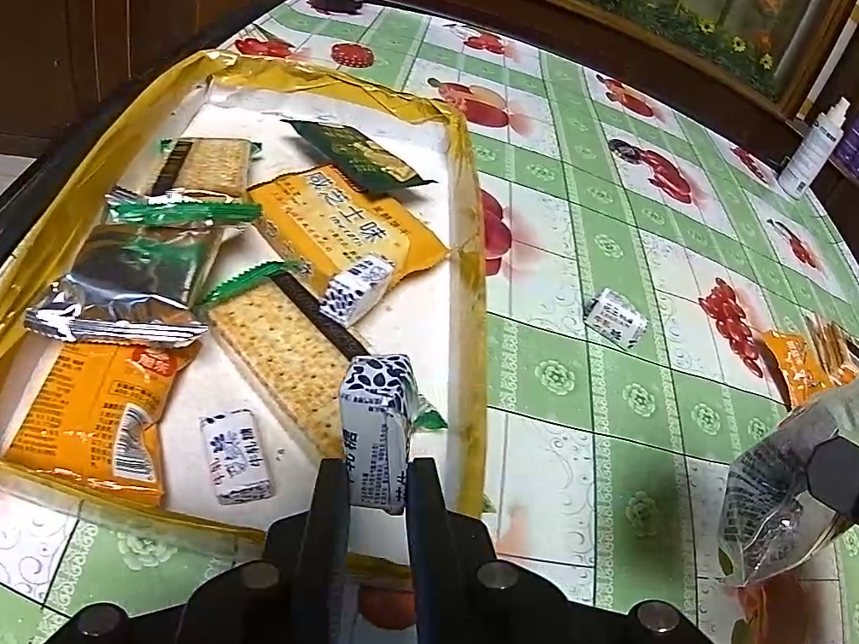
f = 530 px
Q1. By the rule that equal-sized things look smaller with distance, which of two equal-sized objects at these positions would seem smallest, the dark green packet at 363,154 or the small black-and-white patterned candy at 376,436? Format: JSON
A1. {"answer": "the dark green packet"}

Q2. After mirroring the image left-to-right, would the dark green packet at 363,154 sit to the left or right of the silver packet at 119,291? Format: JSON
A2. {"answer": "left"}

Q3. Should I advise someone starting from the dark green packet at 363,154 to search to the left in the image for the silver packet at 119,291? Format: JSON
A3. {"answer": "yes"}

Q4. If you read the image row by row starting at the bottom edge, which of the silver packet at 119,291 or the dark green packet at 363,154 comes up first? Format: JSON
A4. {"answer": "the silver packet"}

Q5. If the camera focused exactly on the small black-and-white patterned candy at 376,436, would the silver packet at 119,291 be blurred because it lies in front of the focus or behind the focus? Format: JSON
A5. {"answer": "behind the focus"}

